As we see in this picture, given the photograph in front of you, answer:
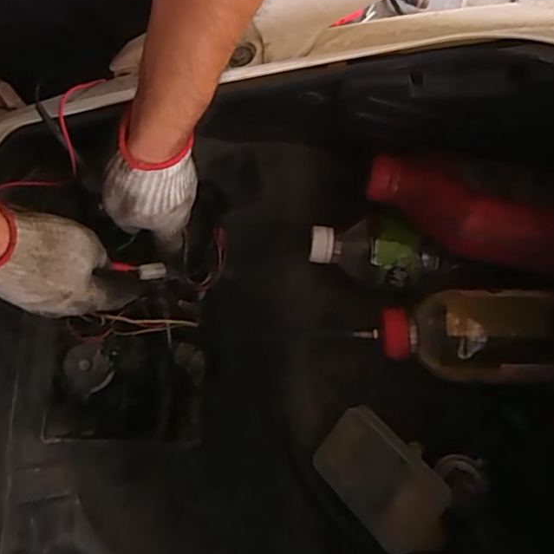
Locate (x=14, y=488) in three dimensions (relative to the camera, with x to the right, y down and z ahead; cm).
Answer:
(-24.8, 19.4, 54.0)

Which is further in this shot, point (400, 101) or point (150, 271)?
point (150, 271)

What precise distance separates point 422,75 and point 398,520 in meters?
0.34

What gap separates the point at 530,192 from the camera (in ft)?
1.50

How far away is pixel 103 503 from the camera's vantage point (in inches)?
22.38

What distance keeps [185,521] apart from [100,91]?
39.8 centimetres

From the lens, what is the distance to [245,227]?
553 millimetres

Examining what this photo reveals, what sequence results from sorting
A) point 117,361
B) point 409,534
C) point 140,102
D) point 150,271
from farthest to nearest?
point 117,361
point 150,271
point 409,534
point 140,102

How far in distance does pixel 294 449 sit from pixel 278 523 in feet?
0.20

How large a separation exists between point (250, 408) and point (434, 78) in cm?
32.3

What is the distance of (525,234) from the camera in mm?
452

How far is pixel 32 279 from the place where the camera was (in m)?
0.40

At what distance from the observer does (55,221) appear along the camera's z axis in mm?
403

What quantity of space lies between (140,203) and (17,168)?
17.0 cm

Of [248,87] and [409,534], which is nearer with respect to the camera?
[248,87]

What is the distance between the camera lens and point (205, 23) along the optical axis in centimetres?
30.5

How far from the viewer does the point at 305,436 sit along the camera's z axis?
1.710ft

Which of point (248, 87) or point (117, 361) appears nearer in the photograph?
point (248, 87)

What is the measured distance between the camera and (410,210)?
47.6 centimetres

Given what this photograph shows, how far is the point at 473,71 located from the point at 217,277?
30.1 cm

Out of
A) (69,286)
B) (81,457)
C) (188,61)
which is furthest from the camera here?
(81,457)

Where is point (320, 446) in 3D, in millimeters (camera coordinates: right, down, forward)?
(34, 138, 504)

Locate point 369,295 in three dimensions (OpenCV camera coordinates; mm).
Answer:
(78, 12, 499)
